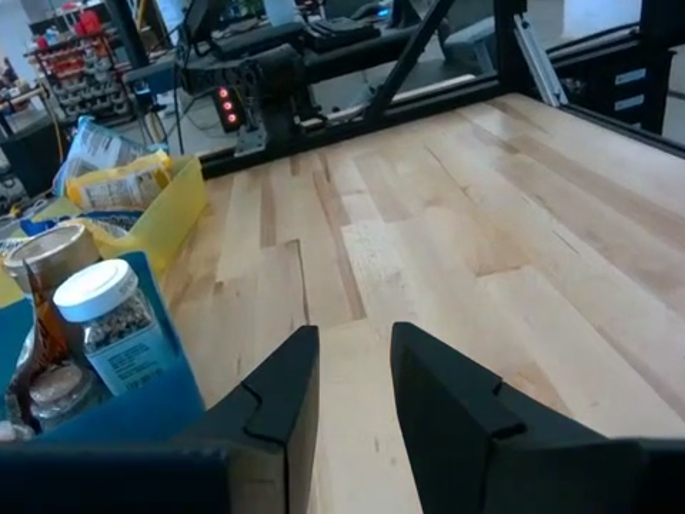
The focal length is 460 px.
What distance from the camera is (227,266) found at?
1.526 feet

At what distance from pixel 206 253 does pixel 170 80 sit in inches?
31.57

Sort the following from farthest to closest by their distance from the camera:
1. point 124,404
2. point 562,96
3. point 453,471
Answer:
1. point 562,96
2. point 124,404
3. point 453,471

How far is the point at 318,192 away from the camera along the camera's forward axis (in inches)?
22.63

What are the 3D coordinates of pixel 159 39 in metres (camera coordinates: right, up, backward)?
(-0.510, 0.605, -1.249)

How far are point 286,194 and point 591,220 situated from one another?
34.5 centimetres

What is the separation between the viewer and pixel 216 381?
32.4cm

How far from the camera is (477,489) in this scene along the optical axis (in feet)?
0.208

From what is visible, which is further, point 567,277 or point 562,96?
point 562,96

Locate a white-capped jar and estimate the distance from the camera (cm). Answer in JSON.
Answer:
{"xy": [116, 323], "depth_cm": 25.5}

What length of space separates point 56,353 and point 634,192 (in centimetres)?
46.5

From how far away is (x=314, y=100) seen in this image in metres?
0.807

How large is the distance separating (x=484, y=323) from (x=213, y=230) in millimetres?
353

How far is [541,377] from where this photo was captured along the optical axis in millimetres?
269

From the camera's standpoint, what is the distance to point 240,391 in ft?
0.231

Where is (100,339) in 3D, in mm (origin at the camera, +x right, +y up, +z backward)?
(-138, -47, -253)

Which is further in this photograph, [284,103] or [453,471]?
[284,103]

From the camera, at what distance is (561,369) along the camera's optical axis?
0.271m
